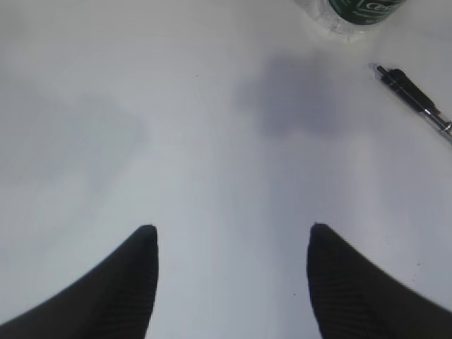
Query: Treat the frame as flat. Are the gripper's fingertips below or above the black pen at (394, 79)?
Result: In the frame, the gripper's fingertips are below the black pen at (394, 79).
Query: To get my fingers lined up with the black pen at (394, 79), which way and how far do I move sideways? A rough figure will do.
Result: That's 5 in right.
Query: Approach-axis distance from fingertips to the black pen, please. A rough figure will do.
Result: 8 in from the fingertips.
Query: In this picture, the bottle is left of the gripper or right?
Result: That's right.
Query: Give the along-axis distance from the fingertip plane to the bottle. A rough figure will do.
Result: Looks like 8 in.
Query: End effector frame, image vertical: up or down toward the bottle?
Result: Up, in the image.
